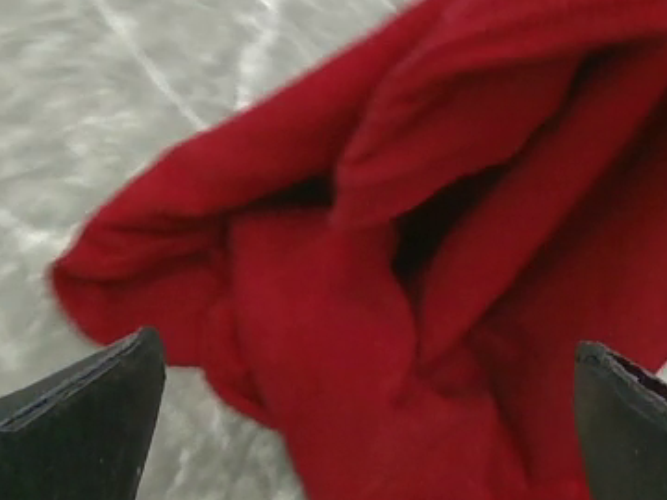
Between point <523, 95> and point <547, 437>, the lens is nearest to point <523, 95>.
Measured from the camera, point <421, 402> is thirty-three centimetres away.
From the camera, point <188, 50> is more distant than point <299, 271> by sixteen centimetres.
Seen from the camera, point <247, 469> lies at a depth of thirty-six centimetres.
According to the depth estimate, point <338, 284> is thirty-four centimetres from the camera.
